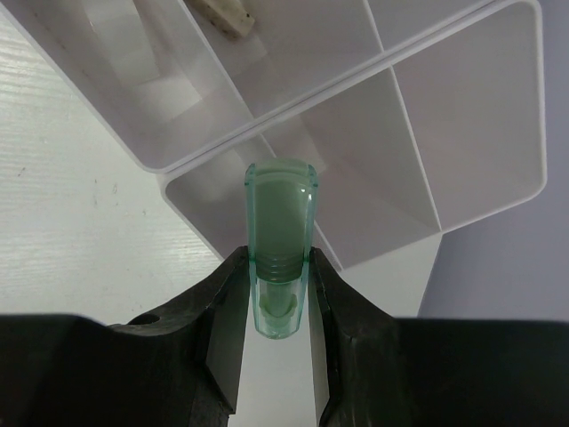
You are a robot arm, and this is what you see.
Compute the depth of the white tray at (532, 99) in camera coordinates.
~140 mm
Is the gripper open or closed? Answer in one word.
Closed
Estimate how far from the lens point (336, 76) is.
~129 mm
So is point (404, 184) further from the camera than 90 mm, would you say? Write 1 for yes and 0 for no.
1
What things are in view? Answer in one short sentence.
A black gripper, a translucent green plastic object, white divided trays, and a small beige item in a tray on a pale surface.
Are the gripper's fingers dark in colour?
Yes, they are black.
